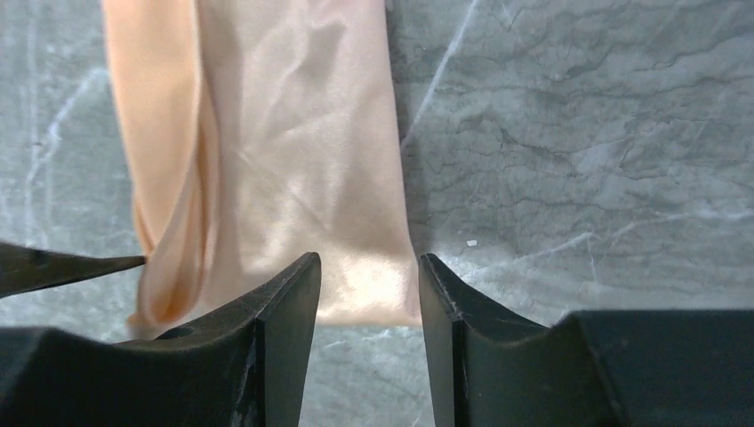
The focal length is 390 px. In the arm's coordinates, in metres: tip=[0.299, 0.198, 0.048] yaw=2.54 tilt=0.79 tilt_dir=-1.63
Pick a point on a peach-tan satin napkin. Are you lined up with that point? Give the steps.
Peach-tan satin napkin: pixel (252, 84)
Where the gripper would land if it went straight down: (407, 237)
Error right in the picture ≈ -0.087 m
Error up in the picture ≈ 0.072 m
Picture right, in the arm's axes = (cos(yaw), sin(yaw)) = (cos(2.54), sin(2.54)) = (-0.824, 0.566)
Picture up, in the arm's axes = (-sin(yaw), cos(yaw)) = (-0.566, -0.824)
Move = error right · picture right + error up · picture up = -0.087 · (-0.824, 0.566) + 0.072 · (-0.566, -0.824) = (0.031, -0.109) m
Target = tip + move = (0.299, 0.198) + (0.031, -0.109) = (0.330, 0.089) m
Distance to move = √(0.031² + (-0.109)²) = 0.113 m
Lined up (within 0.02 m)? 0.113 ≥ 0.02, so no
